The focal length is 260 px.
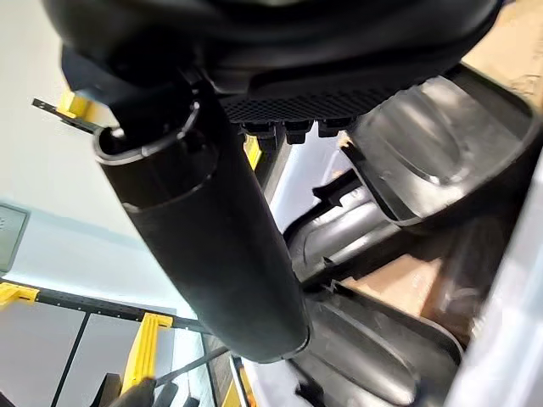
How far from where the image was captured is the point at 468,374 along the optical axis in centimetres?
13.3

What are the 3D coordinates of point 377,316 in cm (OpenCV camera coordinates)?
(12.0, 11.8, 28.9)

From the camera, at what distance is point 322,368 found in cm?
30.3

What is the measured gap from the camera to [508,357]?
12.8cm

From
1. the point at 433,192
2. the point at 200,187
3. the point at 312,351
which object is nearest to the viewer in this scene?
the point at 200,187

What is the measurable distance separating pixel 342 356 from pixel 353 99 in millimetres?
304

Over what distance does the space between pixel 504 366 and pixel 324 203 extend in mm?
294

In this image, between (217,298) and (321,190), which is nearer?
(217,298)

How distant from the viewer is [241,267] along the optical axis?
6.7 centimetres

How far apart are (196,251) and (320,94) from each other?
0.047m

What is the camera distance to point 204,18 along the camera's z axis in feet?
0.136

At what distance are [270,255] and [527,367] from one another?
0.159 meters

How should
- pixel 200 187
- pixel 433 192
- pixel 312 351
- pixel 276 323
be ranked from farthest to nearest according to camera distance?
pixel 312 351, pixel 433 192, pixel 276 323, pixel 200 187

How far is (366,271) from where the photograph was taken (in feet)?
1.045

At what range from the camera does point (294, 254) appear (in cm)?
41.4

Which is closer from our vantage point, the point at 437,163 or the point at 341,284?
the point at 437,163

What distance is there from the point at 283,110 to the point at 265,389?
15.09 inches

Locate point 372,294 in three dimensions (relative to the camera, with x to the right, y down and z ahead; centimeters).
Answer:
(12.0, 9.8, 30.1)

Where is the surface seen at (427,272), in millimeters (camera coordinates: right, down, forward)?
(161, 63, 264)

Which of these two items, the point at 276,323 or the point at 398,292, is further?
the point at 398,292

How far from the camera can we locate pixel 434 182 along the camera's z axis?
23.7 cm

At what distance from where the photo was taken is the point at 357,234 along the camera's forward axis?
32.9 cm

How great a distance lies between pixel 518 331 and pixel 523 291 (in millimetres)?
21
